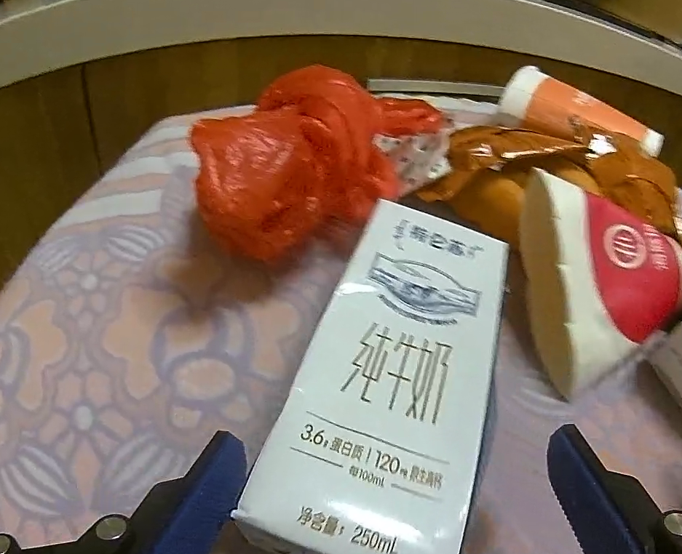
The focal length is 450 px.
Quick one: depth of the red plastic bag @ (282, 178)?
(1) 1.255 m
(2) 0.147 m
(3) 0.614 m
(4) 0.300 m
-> (2) 0.147 m
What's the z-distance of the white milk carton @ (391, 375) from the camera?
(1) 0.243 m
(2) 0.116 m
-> (2) 0.116 m
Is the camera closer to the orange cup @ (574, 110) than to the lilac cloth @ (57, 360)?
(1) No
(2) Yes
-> (1) No
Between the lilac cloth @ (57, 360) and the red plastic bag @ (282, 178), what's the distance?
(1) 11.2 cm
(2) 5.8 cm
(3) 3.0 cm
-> (1) 11.2 cm
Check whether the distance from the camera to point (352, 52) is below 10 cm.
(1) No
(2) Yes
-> (1) No
